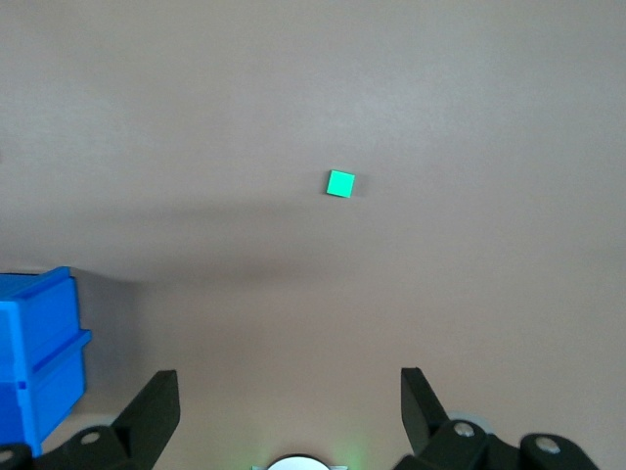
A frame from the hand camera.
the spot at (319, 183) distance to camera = 24.0 in
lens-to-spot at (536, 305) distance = 25.4 in
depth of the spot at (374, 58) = 22.2 in
